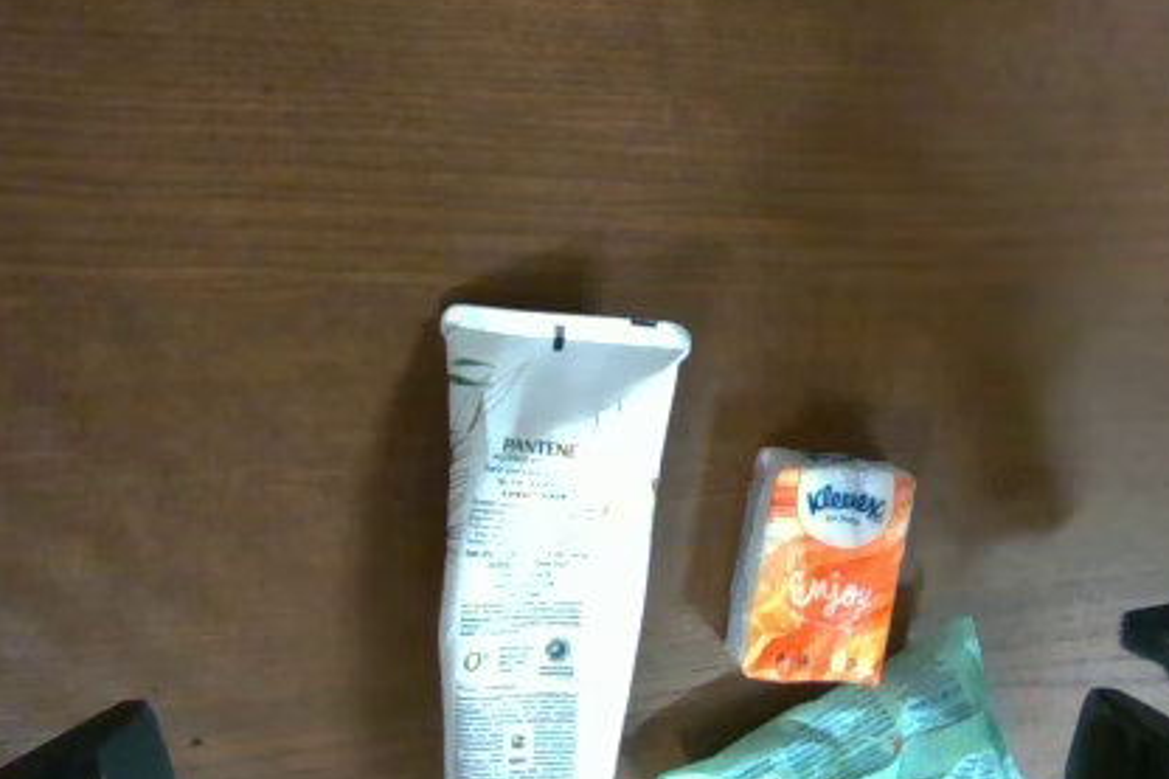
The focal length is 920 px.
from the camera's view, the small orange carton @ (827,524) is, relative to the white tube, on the right.
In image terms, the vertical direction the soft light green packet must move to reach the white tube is up.
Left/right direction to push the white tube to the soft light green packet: right.
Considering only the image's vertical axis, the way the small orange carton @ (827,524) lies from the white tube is down.
